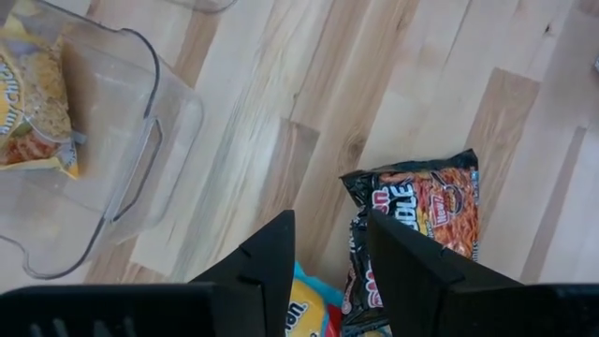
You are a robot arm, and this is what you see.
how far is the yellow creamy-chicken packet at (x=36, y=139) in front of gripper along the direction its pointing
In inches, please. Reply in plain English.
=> The forward offset of the yellow creamy-chicken packet at (x=36, y=139) from the gripper's fingertips along the tool axis is 5.9 in.
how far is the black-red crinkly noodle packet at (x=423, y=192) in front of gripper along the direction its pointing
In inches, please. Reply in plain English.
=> The forward offset of the black-red crinkly noodle packet at (x=423, y=192) from the gripper's fingertips along the tool axis is 5.1 in.
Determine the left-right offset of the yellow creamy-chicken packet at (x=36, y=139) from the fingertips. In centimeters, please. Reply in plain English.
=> Taken left-right from the claw, the yellow creamy-chicken packet at (x=36, y=139) is located 23.6 cm to the left.
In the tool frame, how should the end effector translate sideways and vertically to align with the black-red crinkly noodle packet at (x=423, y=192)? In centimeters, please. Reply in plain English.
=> The in-plane displacement from the gripper axis to the black-red crinkly noodle packet at (x=423, y=192) amounts to 8.9 cm to the right and 4.5 cm down.
